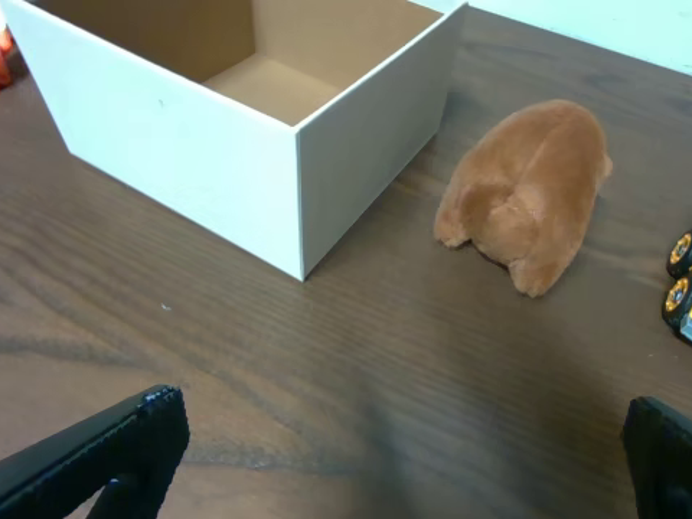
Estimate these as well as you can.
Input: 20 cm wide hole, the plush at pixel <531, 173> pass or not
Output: Yes.
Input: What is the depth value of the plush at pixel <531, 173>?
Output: Roughly 24.3 cm from the viewpoint.
